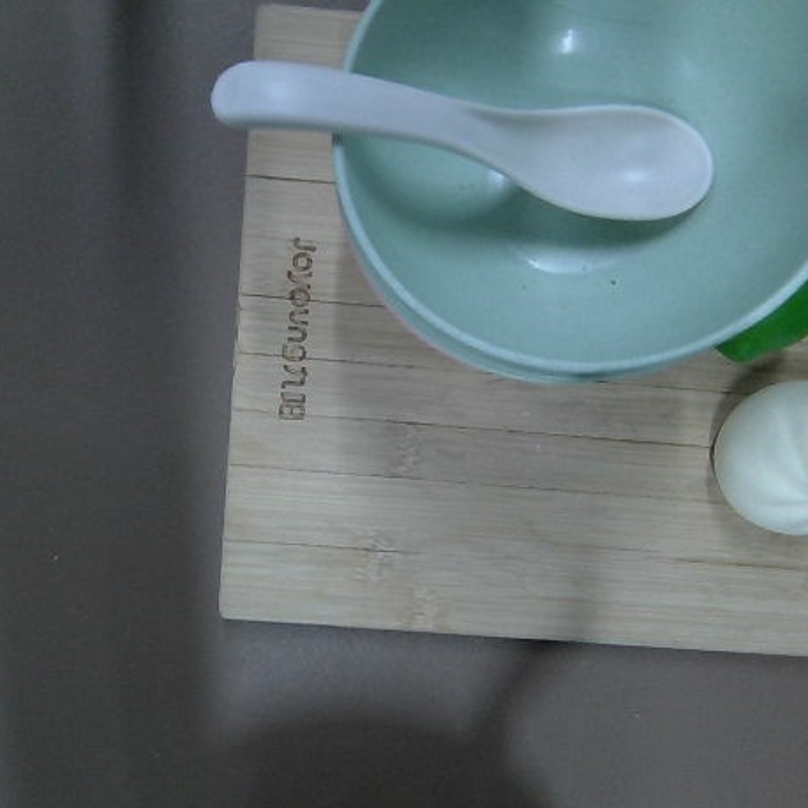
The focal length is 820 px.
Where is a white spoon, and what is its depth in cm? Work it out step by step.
Location: (625, 163)
Endpoints: (213, 110), (712, 173)
Apparent span = √((712 - 213)² + (173 - 110)²) = 503 px
True span ≈ 15.0 cm
Distance from the camera = focal length · true span / apparent span = 820 · 15.0 / 503 = 24.5 cm
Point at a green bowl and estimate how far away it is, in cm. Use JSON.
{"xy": [538, 291], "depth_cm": 25.8}
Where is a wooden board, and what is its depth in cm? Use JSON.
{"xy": [436, 494], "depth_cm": 32.8}
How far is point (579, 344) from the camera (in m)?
0.234
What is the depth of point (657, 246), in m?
0.254
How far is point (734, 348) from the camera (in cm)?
29.2
